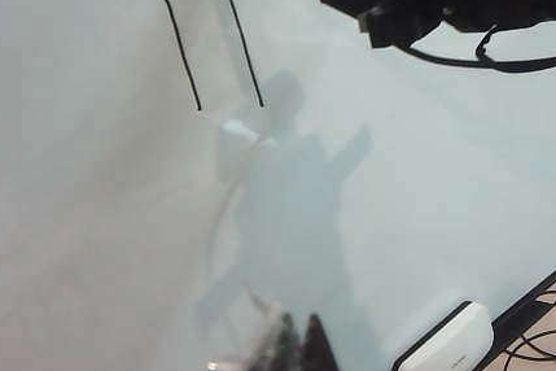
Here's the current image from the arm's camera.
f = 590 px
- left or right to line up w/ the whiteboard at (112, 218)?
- The answer is left.
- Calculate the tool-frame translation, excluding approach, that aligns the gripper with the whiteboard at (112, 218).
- Move the gripper 0.173 m to the left and 0.209 m down.
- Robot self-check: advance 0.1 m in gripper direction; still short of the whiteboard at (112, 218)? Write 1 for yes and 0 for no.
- 1
